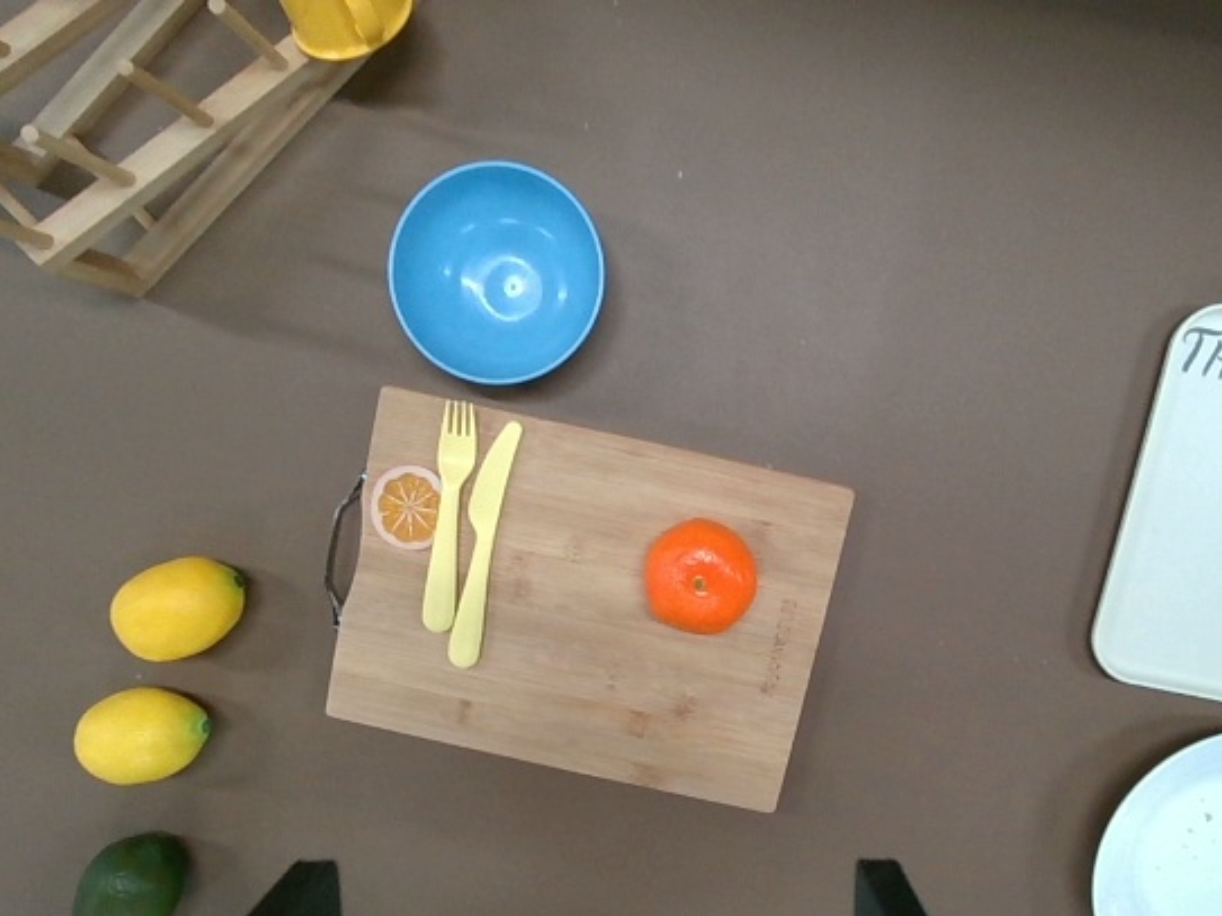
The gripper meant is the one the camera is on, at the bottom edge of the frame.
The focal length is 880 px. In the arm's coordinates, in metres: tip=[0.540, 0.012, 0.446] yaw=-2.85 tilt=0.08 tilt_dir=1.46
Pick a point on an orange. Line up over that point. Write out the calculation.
Orange: pixel (701, 568)
Spot straight below the gripper: (658, 546)
Error right in the picture ~ 0.026 m
Error up in the picture ~ -0.013 m
Picture right, in the arm's axes = (cos(yaw), sin(yaw)) = (cos(-2.85), sin(-2.85)) = (-0.958, -0.287)
Picture up, in the arm's axes = (-sin(yaw), cos(yaw)) = (0.287, -0.958)
Move = error right * picture right + error up * picture up = 0.026 * (-0.958, -0.287) + (-0.013) * (0.287, -0.958) = (-0.029, 0.005) m
Target = tip + move = (0.540, 0.012) + (-0.029, 0.005) = (0.511, 0.017) m
Length of the move = sqrt((-0.029)**2 + 0.005**2) = 0.029 m
Already lined up (within 0.02 m)? 0.029 >= 0.02, so no
